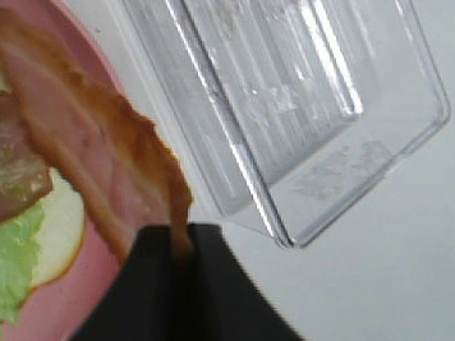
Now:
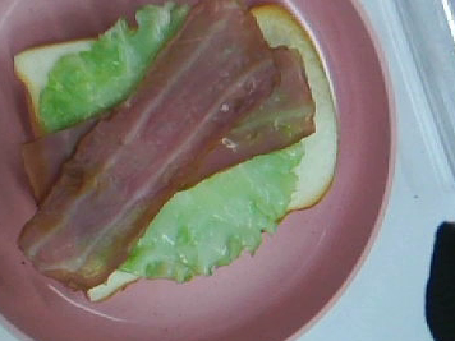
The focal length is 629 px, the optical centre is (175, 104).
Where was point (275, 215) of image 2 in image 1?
[14, 299]
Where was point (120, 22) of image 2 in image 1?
out of view
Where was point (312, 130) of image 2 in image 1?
[49, 188]
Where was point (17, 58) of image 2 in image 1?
out of view
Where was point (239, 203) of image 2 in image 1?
out of view
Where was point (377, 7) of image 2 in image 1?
[114, 32]
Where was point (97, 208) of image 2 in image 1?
out of view
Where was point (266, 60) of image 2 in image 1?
out of view
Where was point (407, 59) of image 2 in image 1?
[153, 86]
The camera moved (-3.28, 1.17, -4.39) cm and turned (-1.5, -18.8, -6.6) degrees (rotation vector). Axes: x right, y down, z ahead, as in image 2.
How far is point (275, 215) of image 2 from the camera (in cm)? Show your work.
In image 1: (14, 299)
Lens distortion: small
Corrected for the turn = (14, 299) rotated by (1.5, 18.8, 6.6) degrees = (204, 268)
Disparity in x = 204 - 275 = -71 px
Pixels from centre = 204 - 175 = 29 px
Depth = (focal length · move right - pixels from centre · move ahead) / disparity = (629 · (-3.28) - 29 · (-4.39)) / (-71) = (-2063.12 - (-127.31)) / (-71) = -1935.81 / (-71) = 27.3 cm
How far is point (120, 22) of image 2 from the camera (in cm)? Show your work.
In image 1: out of view, so can't triangulate
Depth ≈ 26.4 cm
